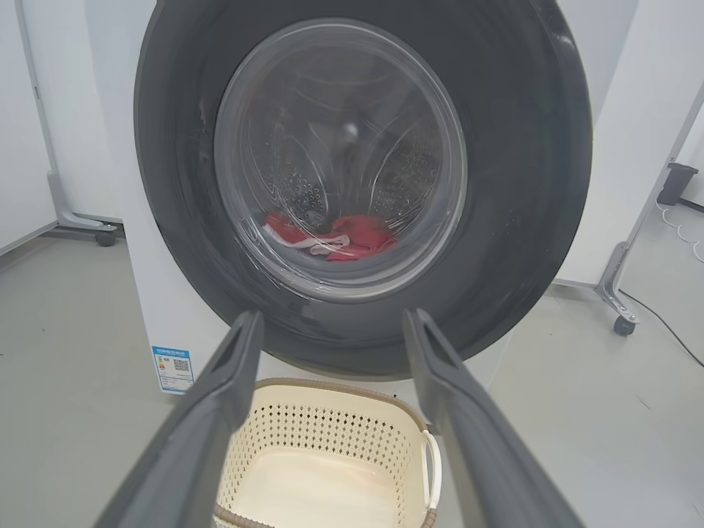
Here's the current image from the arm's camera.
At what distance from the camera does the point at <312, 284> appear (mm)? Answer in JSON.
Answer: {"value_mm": 510}
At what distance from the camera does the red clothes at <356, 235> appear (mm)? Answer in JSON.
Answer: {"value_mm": 565}
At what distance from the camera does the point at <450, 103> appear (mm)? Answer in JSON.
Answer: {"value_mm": 420}
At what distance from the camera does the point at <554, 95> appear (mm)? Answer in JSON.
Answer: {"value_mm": 345}
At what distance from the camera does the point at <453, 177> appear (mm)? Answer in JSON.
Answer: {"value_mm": 456}
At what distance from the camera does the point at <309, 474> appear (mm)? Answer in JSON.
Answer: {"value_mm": 561}
